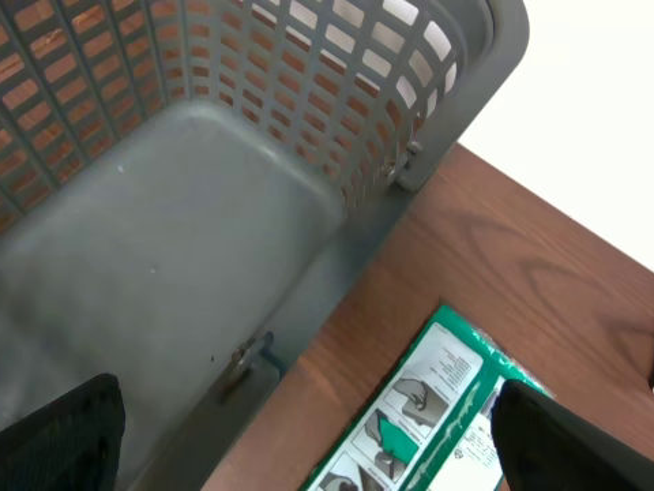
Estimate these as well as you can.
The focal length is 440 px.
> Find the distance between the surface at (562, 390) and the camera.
approx. 45.8 cm
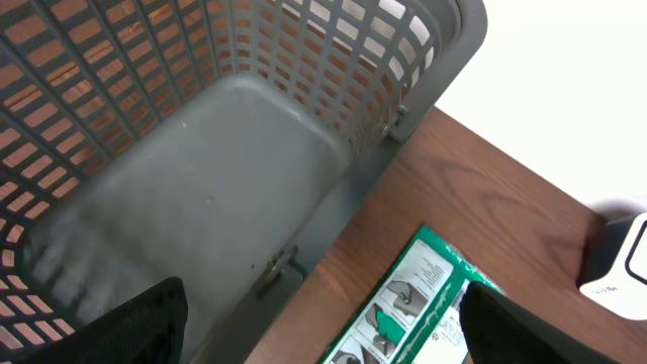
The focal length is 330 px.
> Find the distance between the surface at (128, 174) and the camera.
approx. 42.3 cm
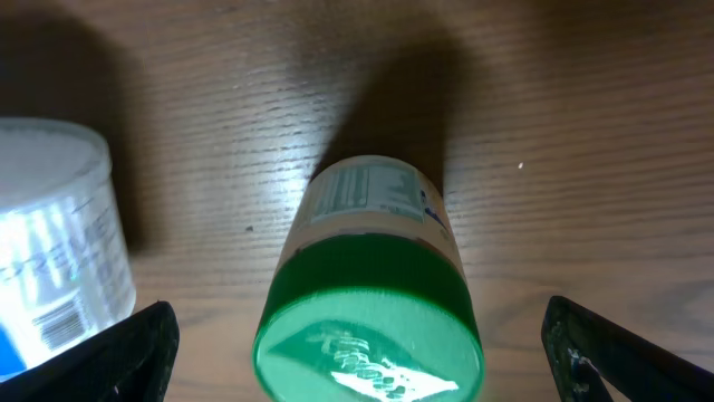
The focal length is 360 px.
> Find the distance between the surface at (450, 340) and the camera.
approx. 9.4 cm
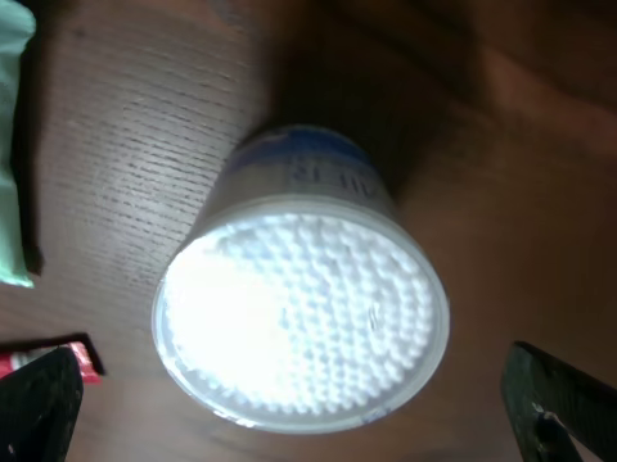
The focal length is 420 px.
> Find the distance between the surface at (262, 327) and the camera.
approx. 11.2 cm
